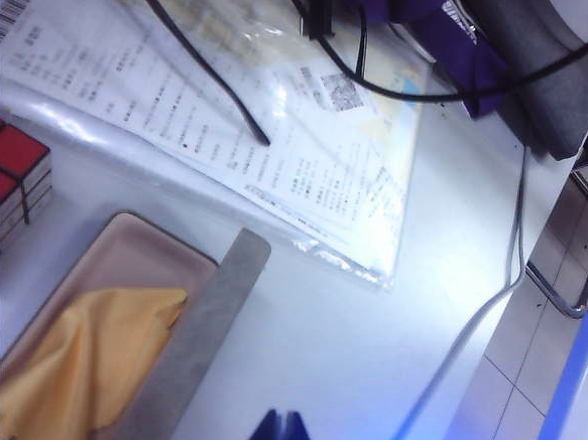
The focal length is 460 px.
Input: Tell me the along-axis distance from the gripper's tips to the yellow cloth located at column 78, row 374. [millimeters] Answer in JSON.
Output: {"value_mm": 92}
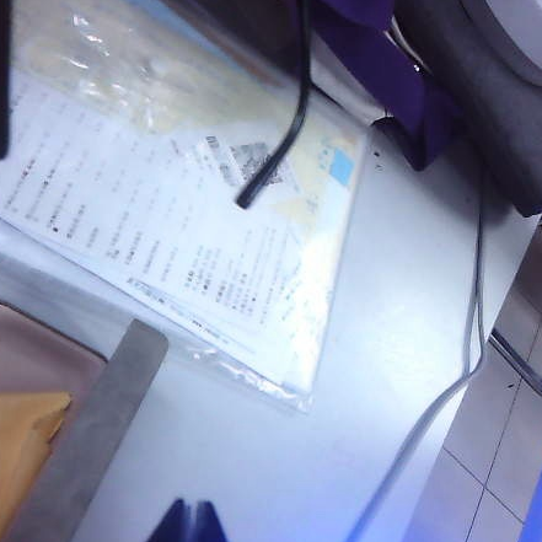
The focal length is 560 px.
Input: Tell me the along-axis distance from the gripper's tips to the printed sheet located at column 153, row 223. [millimeters] Answer in JSON.
Output: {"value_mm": 214}
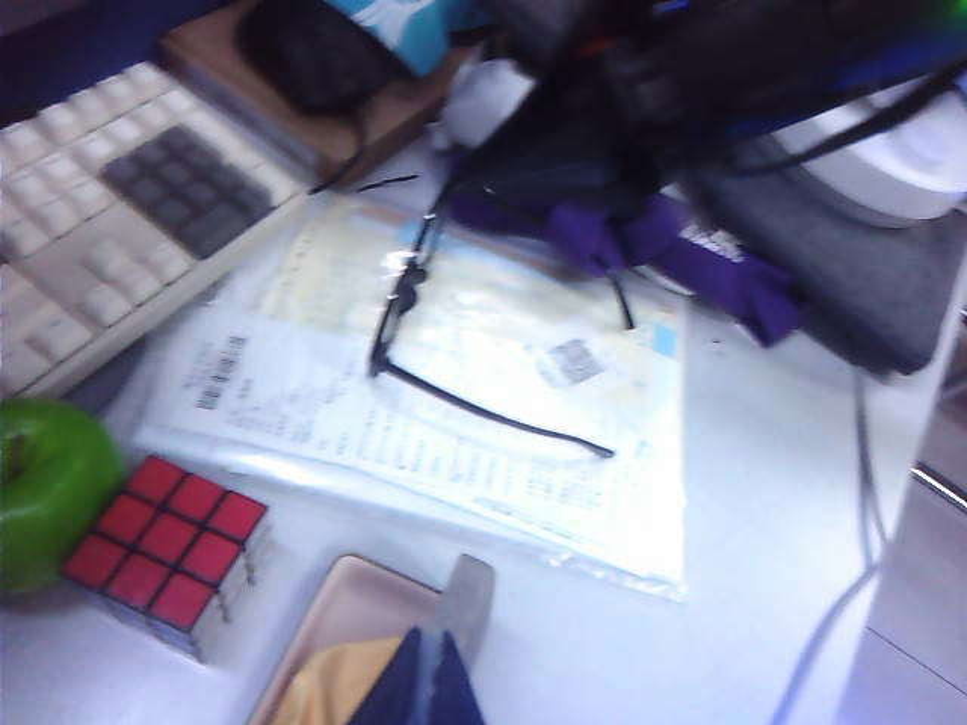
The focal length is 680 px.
Input: Tell me the along-axis distance from the gripper's tips to the puzzle cube located at column 168, row 535. [millimeters] Answer in JSON.
Output: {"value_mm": 145}
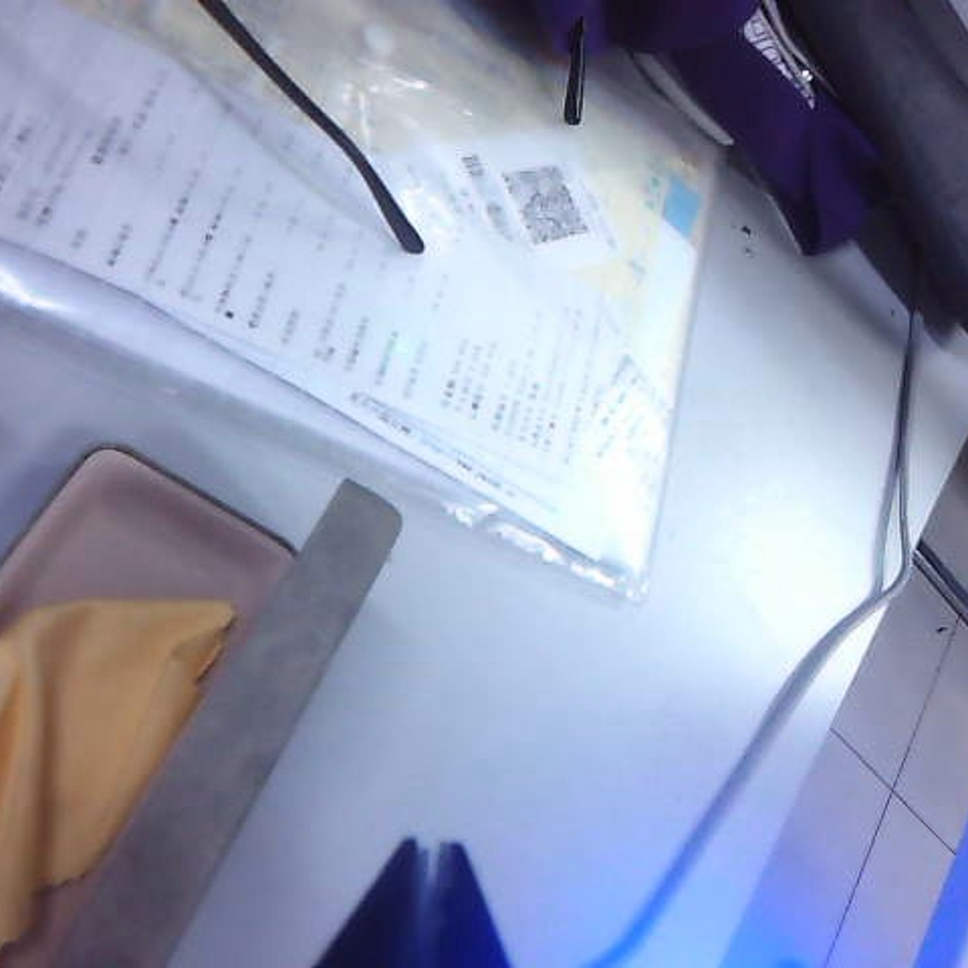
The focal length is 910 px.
Input: Tell me the along-axis distance from the gripper's tips to the yellow cloth located at column 19, row 759. [millimeters] Answer in JSON.
Output: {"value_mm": 93}
